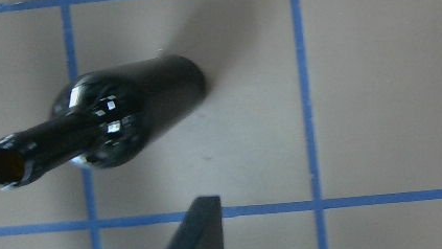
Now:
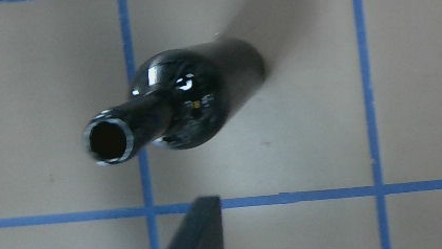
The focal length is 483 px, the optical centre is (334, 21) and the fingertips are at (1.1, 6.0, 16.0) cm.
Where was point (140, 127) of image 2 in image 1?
[46, 151]
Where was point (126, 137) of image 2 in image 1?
[25, 162]
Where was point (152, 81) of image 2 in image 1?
[72, 102]
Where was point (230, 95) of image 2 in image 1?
[154, 115]
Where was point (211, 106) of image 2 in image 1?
[133, 126]
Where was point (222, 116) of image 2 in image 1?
[144, 136]
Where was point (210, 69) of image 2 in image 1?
[133, 91]
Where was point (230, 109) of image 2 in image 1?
[154, 128]
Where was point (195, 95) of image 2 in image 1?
[116, 116]
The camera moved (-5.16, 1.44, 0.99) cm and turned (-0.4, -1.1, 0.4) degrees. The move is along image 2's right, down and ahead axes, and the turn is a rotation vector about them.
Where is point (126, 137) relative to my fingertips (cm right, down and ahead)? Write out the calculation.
In image 1: (25, 162)
Lens distortion: small
With the camera's turn undone = (25, 162) rotated by (0.4, 1.1, -0.4) degrees = (39, 159)
Shift in x = 39 − 126 = -87 px
Pixels from centre = 39 − 334 = -295 px
Depth = (focal length × move right − pixels from centre × move ahead) / shift = (483 × (-5.16) − (-295) × 0.99) / (-87) = (-2492.28 − (-292.05)) / (-87) = -2200.23 / (-87) = 25.3 cm
Right of the camera = (x − centre x) × depth / focal length = (126 − 334) × 25.3 / 483 = -10.9 cm
Down from the camera = (y − centre y) × depth / focal length = (137 − 21) × 25.3 / 483 = 6.1 cm
Offset = (right, down, depth) − fingertips = (-10.9, 6.1, 25.3) − (1.1, 6.0, 16.0) = (-12.0, 0.1, 9.3) cm
Is that point where the fingertips would close? no
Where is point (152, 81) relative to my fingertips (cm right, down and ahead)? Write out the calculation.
In image 1: (72, 102)
Lens distortion: small
With the camera's turn undone = (72, 102) rotated by (0.4, 1.1, -0.4) degrees = (85, 100)
Shift in x = 85 − 152 = -67 px
Pixels from centre = 85 − 334 = -249 px
Depth = (focal length × move right − pixels from centre × move ahead) / shift = (483 × (-5.16) − (-249) × 0.99) / (-67) = (-2492.28 − (-246.51)) / (-67) = -2245.77 / (-67) = 33.5 cm
Right of the camera = (x − centre x) × depth / focal length = (152 − 334) × 33.5 / 483 = -12.6 cm
Down from the camera = (y − centre y) × depth / focal length = (81 − 21) × 33.5 / 483 = 4.2 cm
Offset = (right, down, depth) − fingertips = (-12.6, 4.2, 33.5) − (1.1, 6.0, 16.0) = (-13.7, -1.8, 17.5) cm
Is that point where the fingertips would close? no
